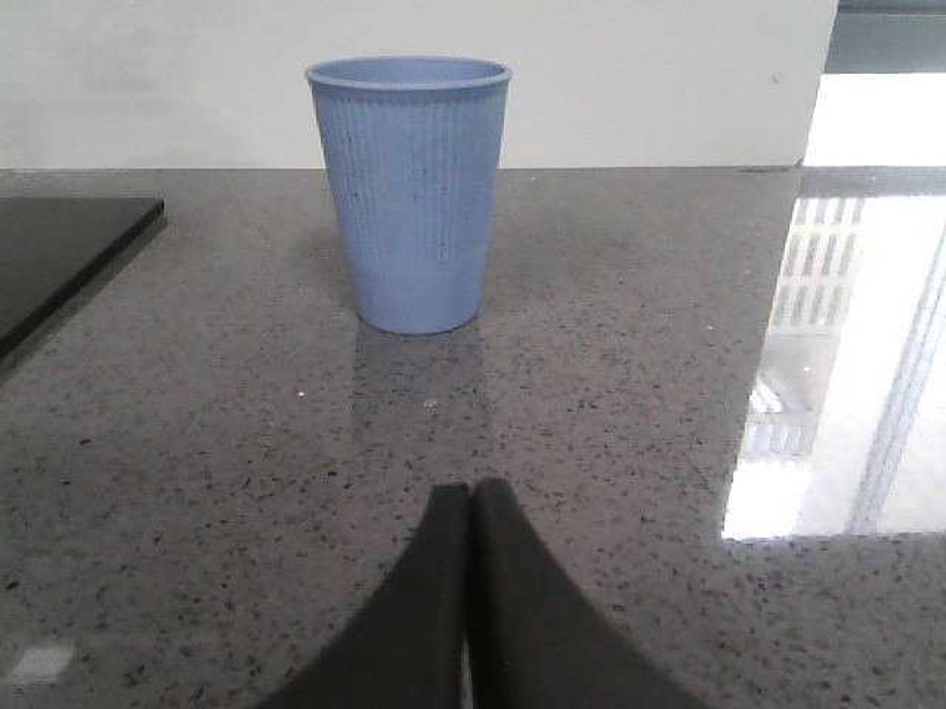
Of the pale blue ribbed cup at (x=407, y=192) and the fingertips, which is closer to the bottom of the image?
The fingertips are nearer the bottom of the image than the pale blue ribbed cup at (x=407, y=192).
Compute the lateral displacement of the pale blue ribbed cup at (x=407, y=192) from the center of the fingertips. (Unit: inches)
1.1in to the left to line up with the pale blue ribbed cup at (x=407, y=192).
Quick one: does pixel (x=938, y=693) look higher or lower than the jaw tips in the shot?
In the shot, pixel (x=938, y=693) appears lower than the jaw tips.
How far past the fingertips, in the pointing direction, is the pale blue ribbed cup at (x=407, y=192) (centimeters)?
18.4cm in the pointing direction.
